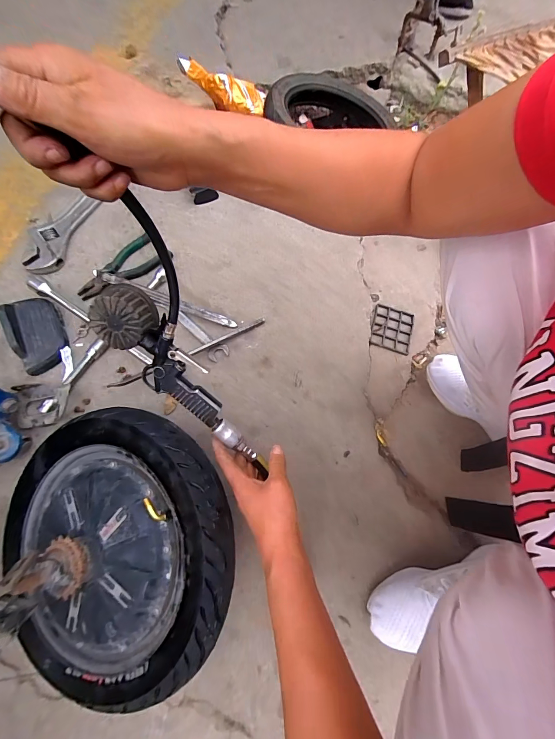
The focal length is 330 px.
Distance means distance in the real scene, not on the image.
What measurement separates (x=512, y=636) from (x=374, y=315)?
22.05 inches

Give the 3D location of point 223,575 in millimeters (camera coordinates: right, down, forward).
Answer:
(-60, 229, 365)

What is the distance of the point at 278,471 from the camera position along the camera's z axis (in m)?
0.371

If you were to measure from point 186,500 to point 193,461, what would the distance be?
1.72 inches

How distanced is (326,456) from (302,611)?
0.312m

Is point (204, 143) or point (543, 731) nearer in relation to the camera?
point (543, 731)

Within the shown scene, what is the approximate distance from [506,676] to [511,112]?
35.8 centimetres

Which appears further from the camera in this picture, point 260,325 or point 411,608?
point 260,325

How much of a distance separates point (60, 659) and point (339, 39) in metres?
1.485

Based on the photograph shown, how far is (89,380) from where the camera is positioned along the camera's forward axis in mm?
608

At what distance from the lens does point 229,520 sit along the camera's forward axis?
38.7 cm

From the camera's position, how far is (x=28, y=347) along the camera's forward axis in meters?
0.596

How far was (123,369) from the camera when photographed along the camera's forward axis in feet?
2.004

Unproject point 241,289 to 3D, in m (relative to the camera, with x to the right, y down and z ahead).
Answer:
(-0.072, -0.163, 0.666)

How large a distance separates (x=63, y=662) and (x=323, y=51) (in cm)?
140.5

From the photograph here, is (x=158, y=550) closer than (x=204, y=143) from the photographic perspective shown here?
No

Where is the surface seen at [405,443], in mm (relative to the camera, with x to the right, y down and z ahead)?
(235, 136, 605)

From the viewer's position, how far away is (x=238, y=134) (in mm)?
236

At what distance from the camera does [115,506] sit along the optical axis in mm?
396

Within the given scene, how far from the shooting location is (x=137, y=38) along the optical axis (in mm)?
826

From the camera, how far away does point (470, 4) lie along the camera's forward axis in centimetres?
105.0

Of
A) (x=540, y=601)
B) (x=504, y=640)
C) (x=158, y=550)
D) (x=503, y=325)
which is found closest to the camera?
(x=504, y=640)

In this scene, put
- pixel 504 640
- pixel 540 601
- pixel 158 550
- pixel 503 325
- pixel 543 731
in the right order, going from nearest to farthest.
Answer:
pixel 543 731, pixel 504 640, pixel 540 601, pixel 503 325, pixel 158 550
